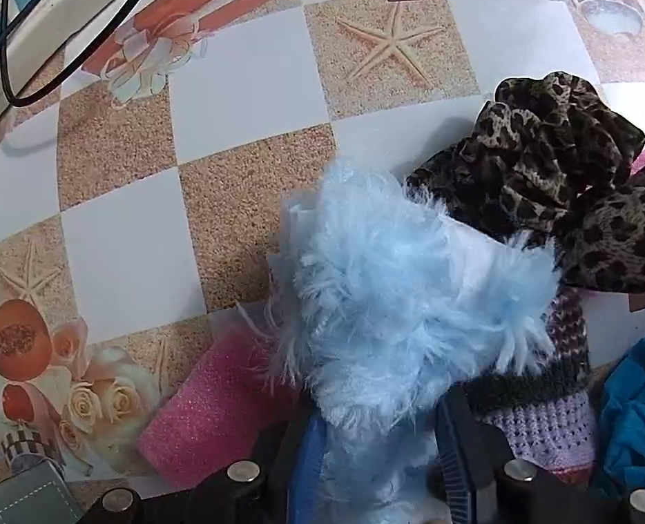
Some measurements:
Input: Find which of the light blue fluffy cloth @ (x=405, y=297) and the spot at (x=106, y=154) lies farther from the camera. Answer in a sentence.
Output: That's the spot at (x=106, y=154).
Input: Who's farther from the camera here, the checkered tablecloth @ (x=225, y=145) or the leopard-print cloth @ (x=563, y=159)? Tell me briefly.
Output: the checkered tablecloth
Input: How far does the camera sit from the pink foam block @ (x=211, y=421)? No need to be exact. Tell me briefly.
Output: Looks like 15 centimeters.
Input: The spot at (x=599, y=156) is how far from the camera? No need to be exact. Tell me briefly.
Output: Close to 11 centimeters.
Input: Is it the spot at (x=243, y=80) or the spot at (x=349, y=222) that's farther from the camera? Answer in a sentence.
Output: It's the spot at (x=243, y=80).
